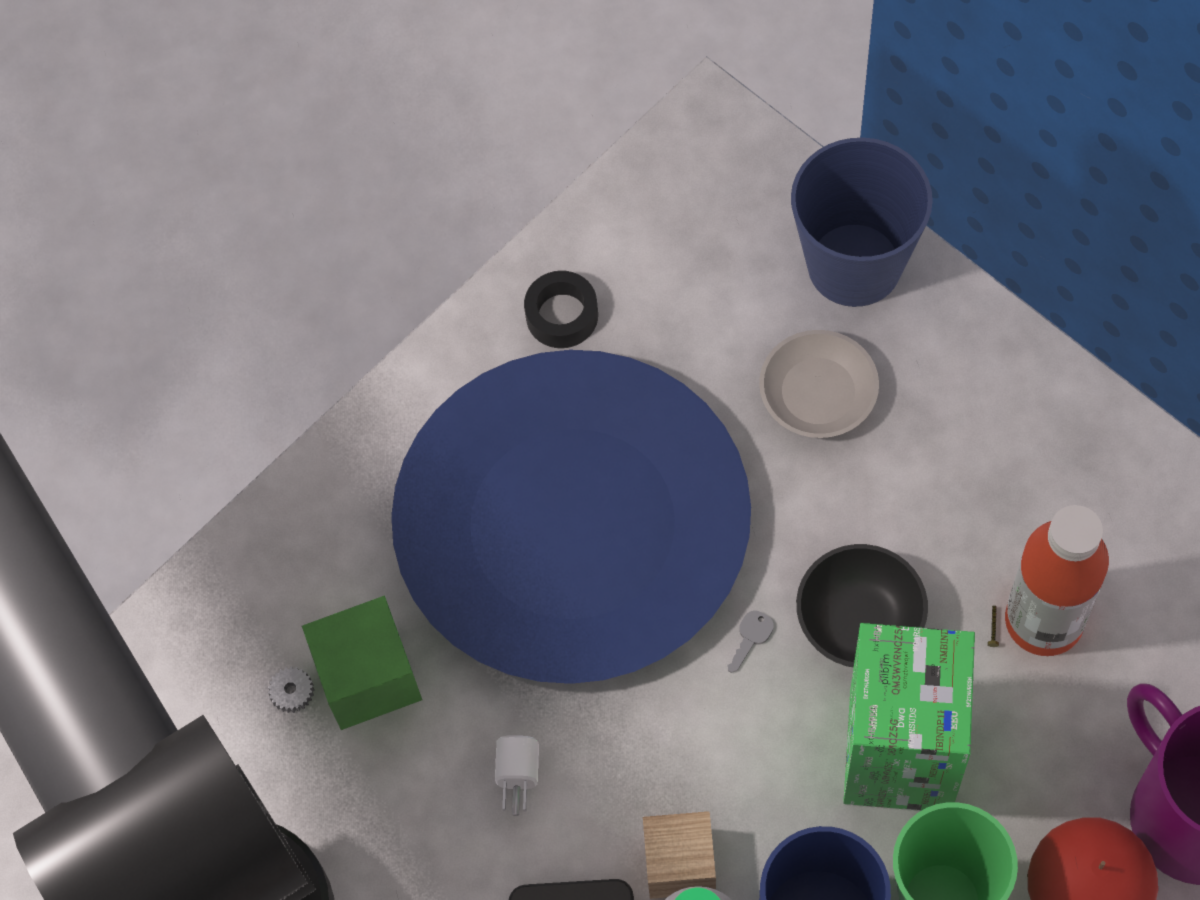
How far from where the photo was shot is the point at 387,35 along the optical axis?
278.1 centimetres

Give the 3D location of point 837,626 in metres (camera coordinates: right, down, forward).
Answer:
(0.151, 0.112, 1.559)

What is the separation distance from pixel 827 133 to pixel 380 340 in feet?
1.785

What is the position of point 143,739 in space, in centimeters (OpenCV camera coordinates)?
(-19.3, 12.2, 103.6)

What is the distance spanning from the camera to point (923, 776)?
56.87 inches

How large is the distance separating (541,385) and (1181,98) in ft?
1.655

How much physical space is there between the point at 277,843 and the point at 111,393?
1.667 m

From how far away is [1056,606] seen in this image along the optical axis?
146.7 centimetres

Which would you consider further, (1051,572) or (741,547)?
(741,547)

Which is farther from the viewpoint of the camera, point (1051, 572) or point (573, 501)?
point (573, 501)

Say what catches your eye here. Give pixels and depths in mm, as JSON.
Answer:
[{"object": "plug", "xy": [516, 767], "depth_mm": 1508}, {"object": "bottle", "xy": [1057, 582], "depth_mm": 1444}]

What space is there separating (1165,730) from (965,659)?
0.610 ft

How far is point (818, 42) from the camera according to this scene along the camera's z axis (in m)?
2.751

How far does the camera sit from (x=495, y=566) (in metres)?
1.586

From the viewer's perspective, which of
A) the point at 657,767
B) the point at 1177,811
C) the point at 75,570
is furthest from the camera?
the point at 657,767

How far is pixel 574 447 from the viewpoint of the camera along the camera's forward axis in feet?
5.306

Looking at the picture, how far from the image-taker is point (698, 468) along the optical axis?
159.8 centimetres

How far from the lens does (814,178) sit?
161.3 cm
